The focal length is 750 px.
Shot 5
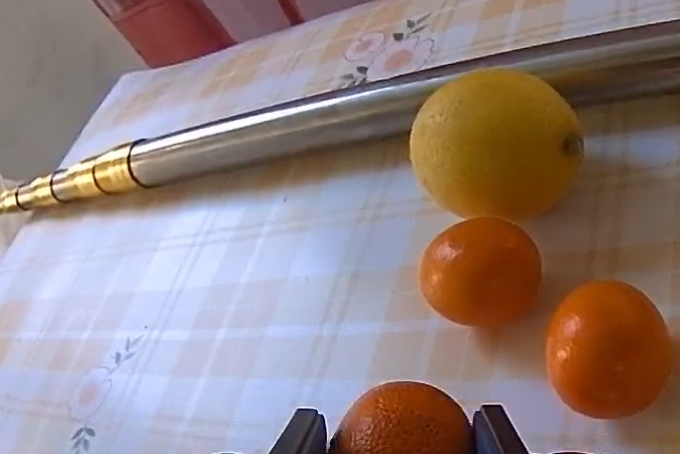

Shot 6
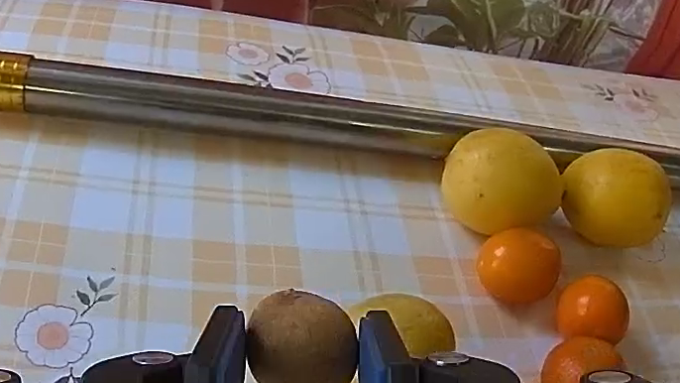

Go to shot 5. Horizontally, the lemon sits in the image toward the right.
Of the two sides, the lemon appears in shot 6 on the right.
